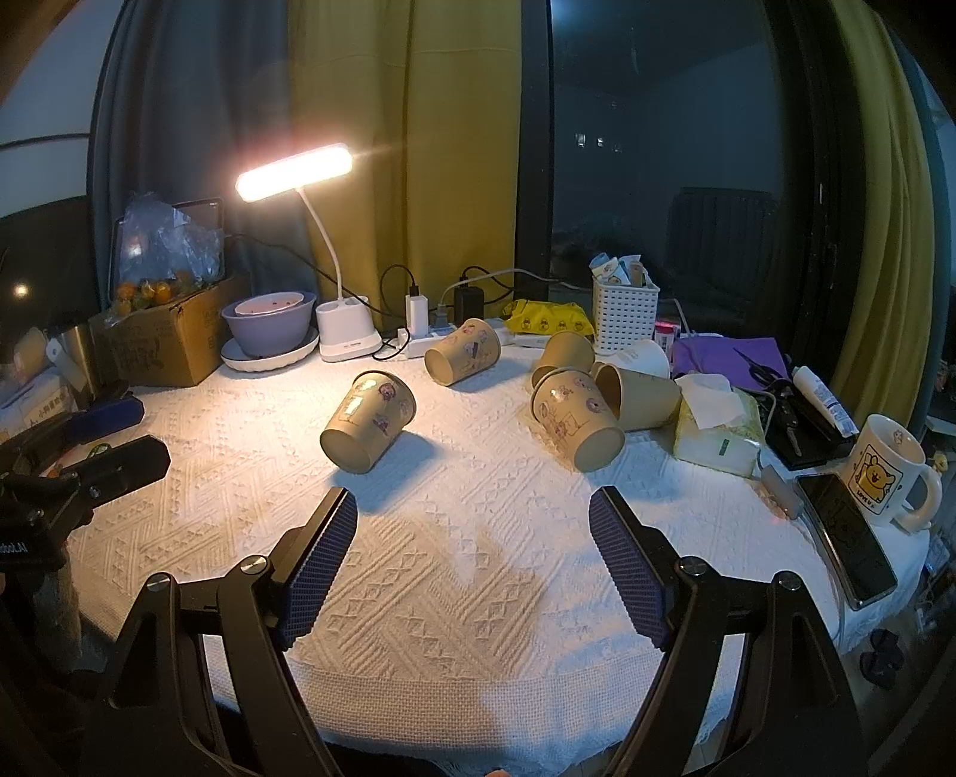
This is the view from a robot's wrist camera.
1. What is the 3D position of the desk lamp relative to the camera, given as x, y, z in metres with axes x right, y down, z forward?
(-0.206, -0.100, 0.570)
2. What would the coordinates of the brown paper cup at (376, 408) be in the camera's reference frame (x right, y down, z forward), in metres?
(-0.086, 0.015, 0.318)
